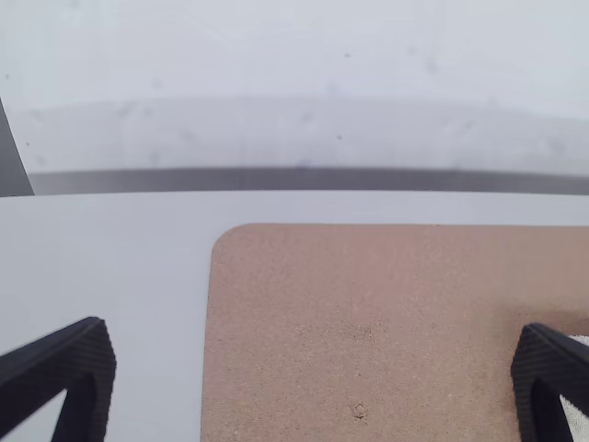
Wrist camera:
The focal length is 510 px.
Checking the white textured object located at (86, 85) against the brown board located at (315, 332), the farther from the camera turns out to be the white textured object.
